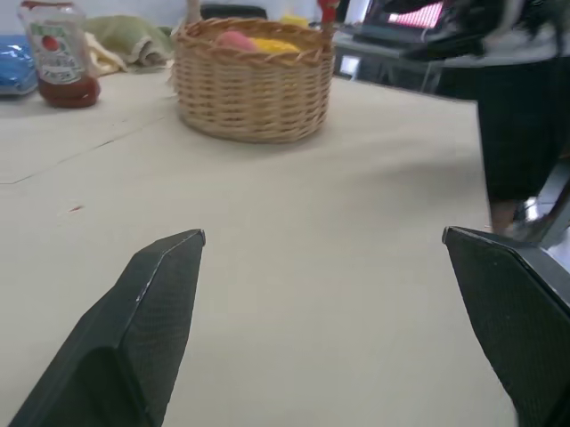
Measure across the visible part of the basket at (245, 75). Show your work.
Physical size ≈ 18.4 cm
Endpoints: (174, 63), (329, 89)
Size in the image = sqrt((329 - 174)^2 + (89 - 63)^2) = 157 px
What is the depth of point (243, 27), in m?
0.520
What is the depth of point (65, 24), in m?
0.418
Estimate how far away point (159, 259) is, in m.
0.073
